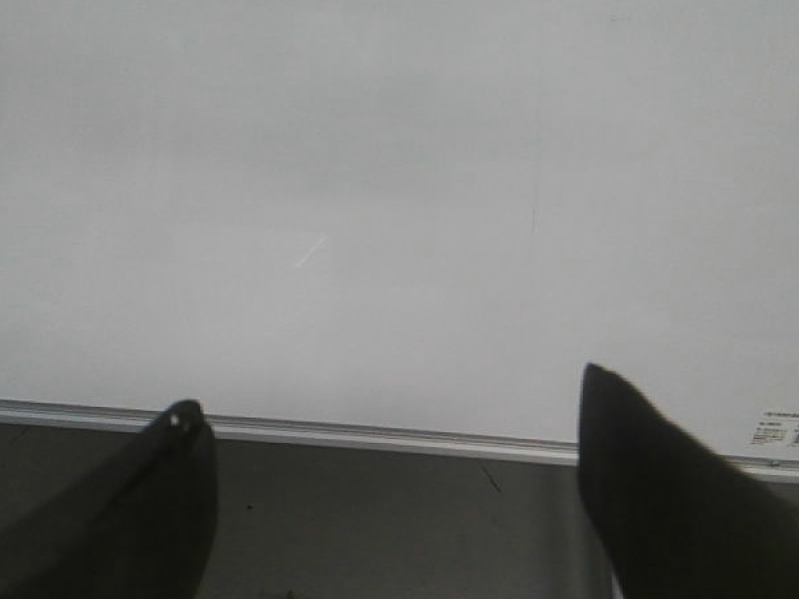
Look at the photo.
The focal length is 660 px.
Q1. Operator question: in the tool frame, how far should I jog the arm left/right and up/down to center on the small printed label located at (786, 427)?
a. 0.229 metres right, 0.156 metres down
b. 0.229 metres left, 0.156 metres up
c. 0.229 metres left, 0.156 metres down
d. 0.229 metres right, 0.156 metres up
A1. a.

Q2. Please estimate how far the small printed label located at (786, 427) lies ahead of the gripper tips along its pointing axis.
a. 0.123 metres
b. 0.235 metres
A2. b.

